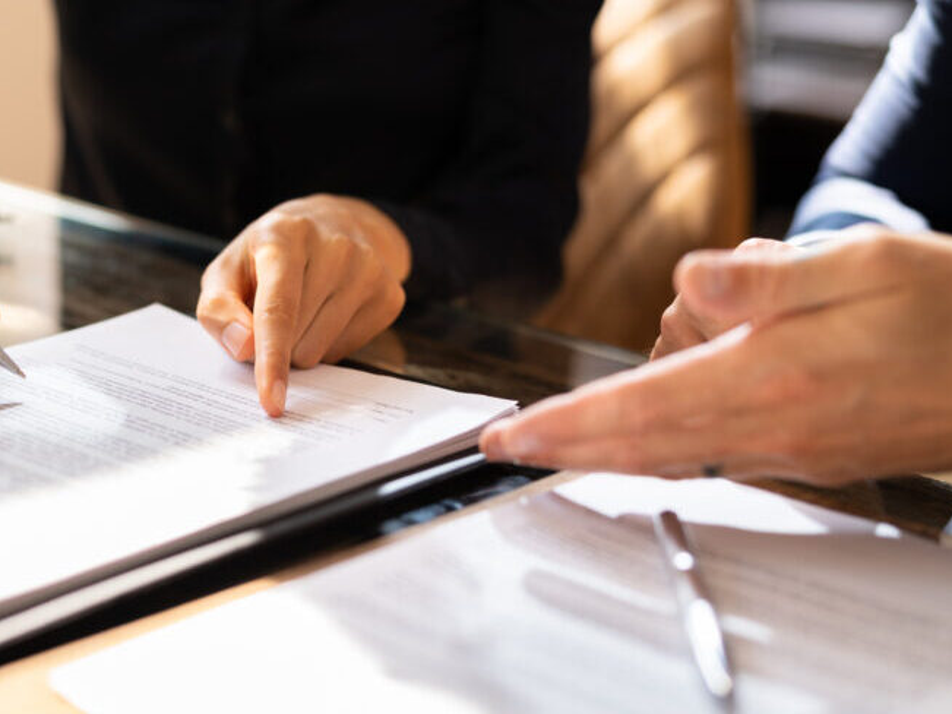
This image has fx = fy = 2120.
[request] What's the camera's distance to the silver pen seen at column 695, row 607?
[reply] ~0.670 metres
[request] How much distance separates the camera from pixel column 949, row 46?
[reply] ~1.139 metres
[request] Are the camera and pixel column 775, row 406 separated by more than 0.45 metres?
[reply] yes
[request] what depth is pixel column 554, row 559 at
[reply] ~0.711 metres
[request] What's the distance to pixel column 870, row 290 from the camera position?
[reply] ~0.690 metres
